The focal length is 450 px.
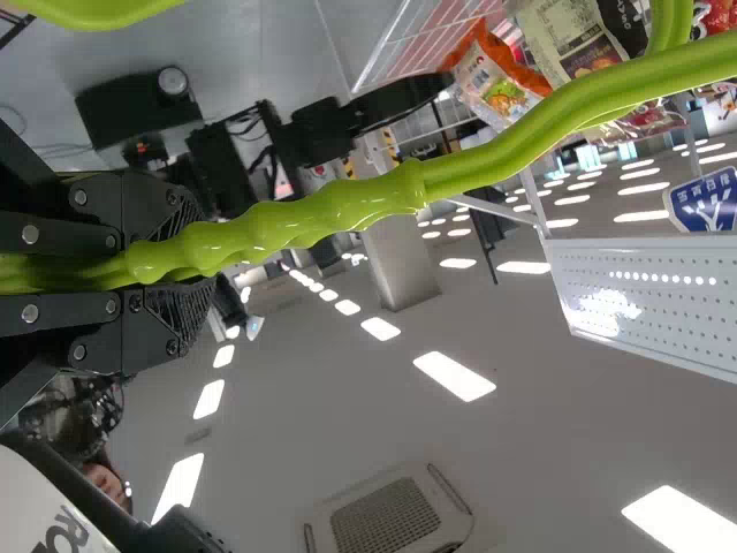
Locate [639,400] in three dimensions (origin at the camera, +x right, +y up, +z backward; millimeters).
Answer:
(1572, -742, -2591)

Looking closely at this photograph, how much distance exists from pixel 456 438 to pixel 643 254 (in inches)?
99.07

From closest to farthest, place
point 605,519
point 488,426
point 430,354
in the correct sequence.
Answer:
point 605,519, point 488,426, point 430,354

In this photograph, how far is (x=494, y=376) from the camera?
332.4 cm

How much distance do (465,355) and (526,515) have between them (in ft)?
5.446

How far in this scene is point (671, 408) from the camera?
245.2 cm

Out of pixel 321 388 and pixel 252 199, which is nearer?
pixel 252 199

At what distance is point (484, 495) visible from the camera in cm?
235.2

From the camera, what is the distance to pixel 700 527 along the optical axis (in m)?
1.825

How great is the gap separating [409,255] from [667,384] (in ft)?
10.625

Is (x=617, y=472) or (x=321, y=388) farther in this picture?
(x=321, y=388)

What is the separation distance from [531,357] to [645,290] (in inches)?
116.49

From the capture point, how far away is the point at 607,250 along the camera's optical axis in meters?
0.641

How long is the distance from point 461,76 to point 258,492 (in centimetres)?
310.1

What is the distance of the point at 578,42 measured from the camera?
1.593ft

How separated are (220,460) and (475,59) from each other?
3.703 metres

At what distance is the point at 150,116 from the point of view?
8.405 ft

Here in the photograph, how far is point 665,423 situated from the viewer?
2.374 meters

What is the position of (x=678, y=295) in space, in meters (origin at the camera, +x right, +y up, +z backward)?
(0.384, -0.029, -0.553)

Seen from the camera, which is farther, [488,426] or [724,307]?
[488,426]

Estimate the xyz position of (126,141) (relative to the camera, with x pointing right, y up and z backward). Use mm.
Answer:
(-1368, 742, -2542)

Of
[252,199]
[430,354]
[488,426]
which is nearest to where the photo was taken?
[252,199]

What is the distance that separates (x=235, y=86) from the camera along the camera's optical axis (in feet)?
10.088
